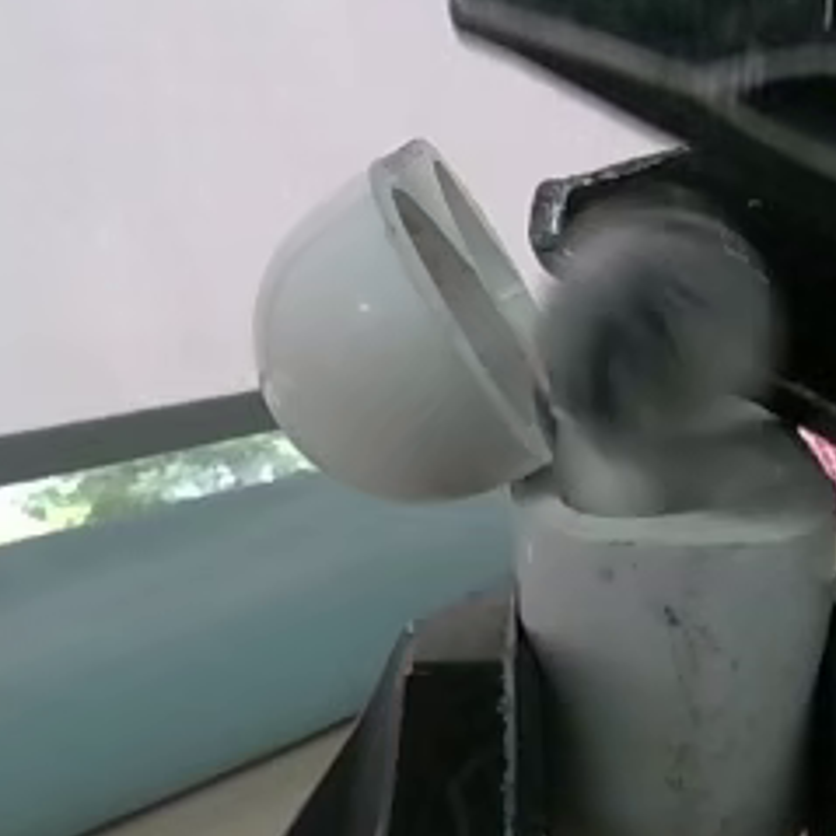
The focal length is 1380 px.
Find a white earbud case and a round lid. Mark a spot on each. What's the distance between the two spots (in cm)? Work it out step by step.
White earbud case: at (655, 732), depth ~ 8.0 cm
Round lid: at (383, 330), depth ~ 7.4 cm
Difference across the image ~ 2.7 cm
Depth difference = 8.0 - 7.4 = 0.6 cm
Total distance = sqrt(difference across the image**2 + depth difference**2) = sqrt(2.7**2 + 0.6**2) = 2.8 cm
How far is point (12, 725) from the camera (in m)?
0.39
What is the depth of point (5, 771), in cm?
38.4
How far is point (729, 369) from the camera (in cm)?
7.4
